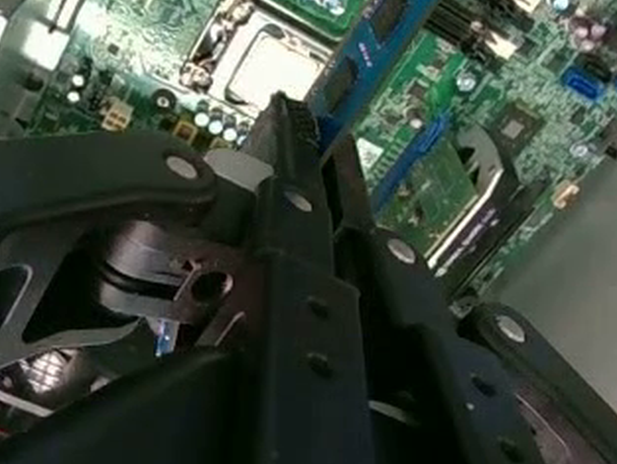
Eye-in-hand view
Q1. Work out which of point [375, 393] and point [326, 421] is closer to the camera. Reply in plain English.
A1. Point [326, 421], I think.

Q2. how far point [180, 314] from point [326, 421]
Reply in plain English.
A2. Just about 0.042 m.

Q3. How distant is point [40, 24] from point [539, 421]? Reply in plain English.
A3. Best guess: 0.289 m.

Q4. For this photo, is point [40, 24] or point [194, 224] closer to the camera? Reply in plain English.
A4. Going with point [194, 224].

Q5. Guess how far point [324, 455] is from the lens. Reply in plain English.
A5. Looks like 0.075 m.

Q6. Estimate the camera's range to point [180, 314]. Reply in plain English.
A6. Its depth is about 0.115 m.

